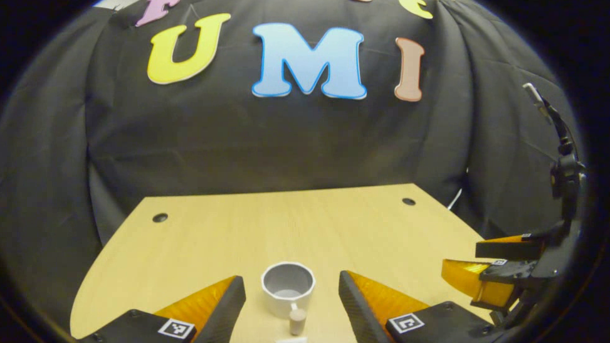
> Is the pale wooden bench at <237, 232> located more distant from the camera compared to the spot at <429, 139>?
no
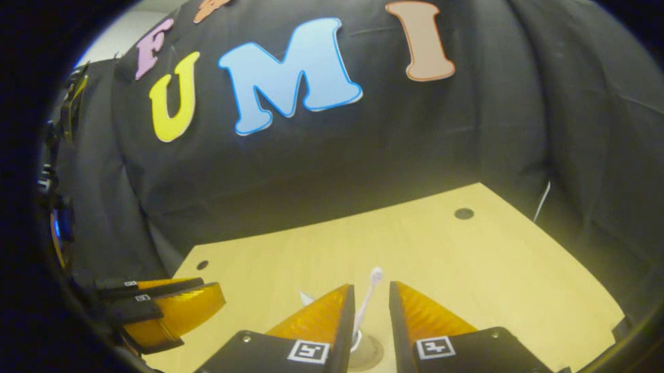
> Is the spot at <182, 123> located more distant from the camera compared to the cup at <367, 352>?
yes
